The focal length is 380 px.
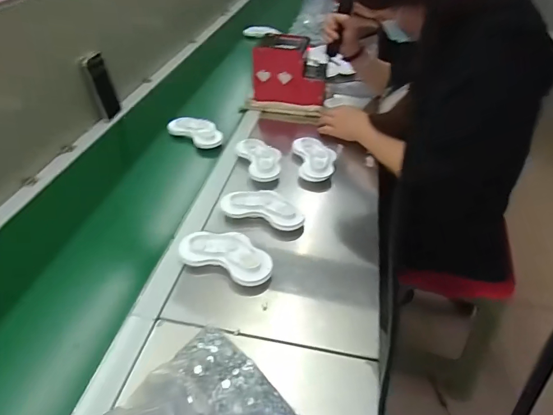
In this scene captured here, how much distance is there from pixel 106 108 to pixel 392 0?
71.0 centimetres

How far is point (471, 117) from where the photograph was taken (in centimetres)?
96.3

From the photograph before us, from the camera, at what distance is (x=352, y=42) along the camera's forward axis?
959 millimetres

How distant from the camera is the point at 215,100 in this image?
4.308ft

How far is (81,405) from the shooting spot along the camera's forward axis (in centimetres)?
44.8

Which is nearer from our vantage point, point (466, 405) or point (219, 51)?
point (466, 405)

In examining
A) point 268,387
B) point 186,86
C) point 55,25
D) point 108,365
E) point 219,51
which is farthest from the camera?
point 219,51

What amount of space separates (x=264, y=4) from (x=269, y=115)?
1.82 meters

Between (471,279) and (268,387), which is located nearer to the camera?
(268,387)

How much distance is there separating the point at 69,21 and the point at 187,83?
36.5cm

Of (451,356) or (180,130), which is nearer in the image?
(180,130)

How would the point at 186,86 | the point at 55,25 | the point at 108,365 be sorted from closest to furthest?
the point at 108,365 < the point at 55,25 < the point at 186,86

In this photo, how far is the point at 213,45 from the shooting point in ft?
4.50

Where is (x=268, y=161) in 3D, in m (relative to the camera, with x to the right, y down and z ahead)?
(-0.017, -0.095, 0.784)

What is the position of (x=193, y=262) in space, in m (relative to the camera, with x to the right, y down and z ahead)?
(-0.129, 0.085, 0.588)

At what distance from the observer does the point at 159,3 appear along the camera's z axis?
1330 mm

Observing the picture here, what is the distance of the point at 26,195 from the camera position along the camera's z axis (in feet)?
2.42

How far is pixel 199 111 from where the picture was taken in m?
1.25

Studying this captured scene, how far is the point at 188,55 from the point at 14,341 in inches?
39.46

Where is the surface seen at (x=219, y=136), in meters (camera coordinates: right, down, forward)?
(-0.131, -0.164, 0.878)

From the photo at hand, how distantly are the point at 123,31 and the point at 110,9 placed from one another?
74 mm

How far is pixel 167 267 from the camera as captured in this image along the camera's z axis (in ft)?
1.91

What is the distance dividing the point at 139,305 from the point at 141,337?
0.05 m
